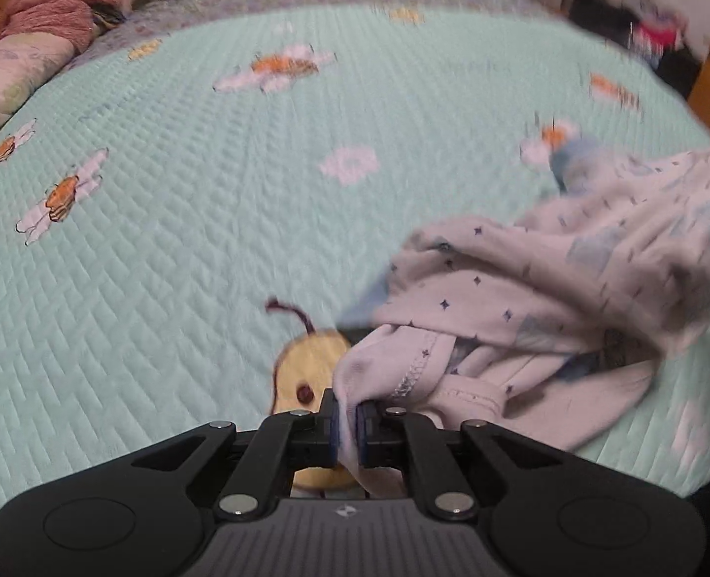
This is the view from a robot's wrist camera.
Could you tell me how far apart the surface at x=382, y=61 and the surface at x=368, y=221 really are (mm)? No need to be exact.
334 mm
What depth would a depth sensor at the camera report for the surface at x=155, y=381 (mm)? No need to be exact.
202 mm
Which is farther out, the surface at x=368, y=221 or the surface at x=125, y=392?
The surface at x=368, y=221
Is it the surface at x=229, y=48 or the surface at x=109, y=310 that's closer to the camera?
The surface at x=109, y=310
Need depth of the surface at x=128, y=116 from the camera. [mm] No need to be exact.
404 mm
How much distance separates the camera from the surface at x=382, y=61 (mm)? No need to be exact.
456 mm
